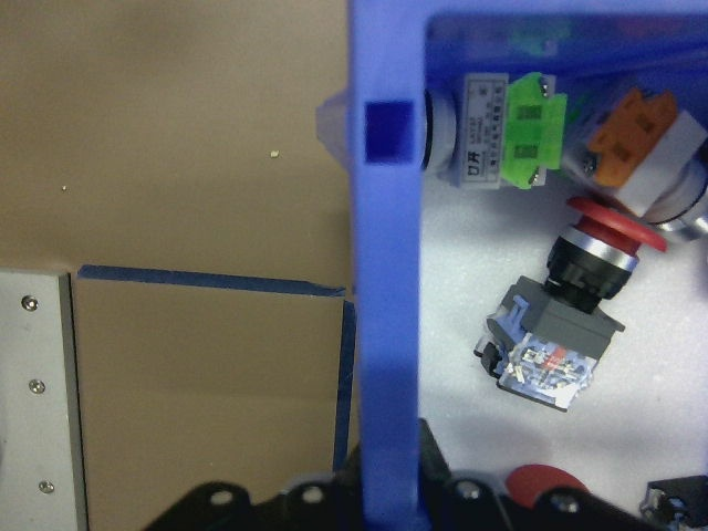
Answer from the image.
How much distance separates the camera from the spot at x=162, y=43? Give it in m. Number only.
0.312

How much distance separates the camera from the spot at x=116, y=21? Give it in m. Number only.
0.309

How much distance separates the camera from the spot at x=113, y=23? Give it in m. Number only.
0.309

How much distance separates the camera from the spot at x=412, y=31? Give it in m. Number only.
0.081

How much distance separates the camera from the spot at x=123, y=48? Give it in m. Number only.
0.312

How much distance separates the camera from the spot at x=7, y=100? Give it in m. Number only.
0.319

